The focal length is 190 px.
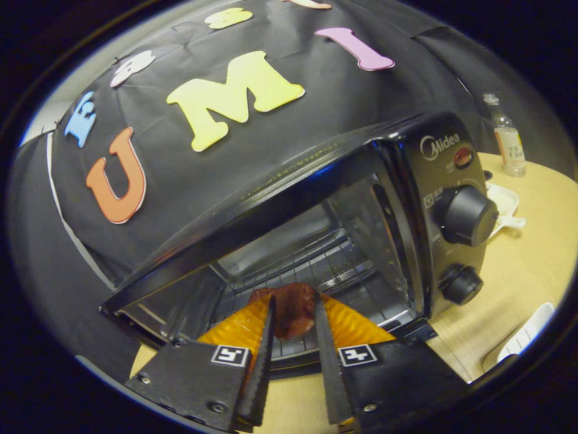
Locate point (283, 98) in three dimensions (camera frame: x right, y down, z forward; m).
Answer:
(-0.018, -0.368, 0.430)

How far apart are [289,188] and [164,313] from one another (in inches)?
8.65

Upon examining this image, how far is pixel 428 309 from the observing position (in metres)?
0.101

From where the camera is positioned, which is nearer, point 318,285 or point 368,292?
point 368,292

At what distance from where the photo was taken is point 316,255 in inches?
10.72

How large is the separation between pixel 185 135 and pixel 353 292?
572 mm

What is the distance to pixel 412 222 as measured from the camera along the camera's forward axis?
0.254ft

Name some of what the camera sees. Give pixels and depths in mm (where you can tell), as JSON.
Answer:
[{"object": "light wooden table", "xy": [533, 242]}, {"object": "wire rack", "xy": [316, 260]}, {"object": "white dish", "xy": [502, 205]}, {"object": "small clear bottle", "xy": [508, 138]}, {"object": "black toaster oven", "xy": [437, 181], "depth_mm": 63}]

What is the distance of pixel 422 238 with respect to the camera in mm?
78

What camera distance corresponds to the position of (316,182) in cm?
7.0

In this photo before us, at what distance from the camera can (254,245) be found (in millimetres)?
322

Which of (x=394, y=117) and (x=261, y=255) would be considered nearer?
(x=261, y=255)

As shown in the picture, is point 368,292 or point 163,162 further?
point 163,162

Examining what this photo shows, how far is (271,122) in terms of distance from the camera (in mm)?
449

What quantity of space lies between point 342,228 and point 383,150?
0.220 m

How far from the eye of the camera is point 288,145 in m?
0.465

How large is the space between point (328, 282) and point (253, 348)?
15.8cm

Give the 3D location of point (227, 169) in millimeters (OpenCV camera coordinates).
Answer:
(-160, -143, 474)
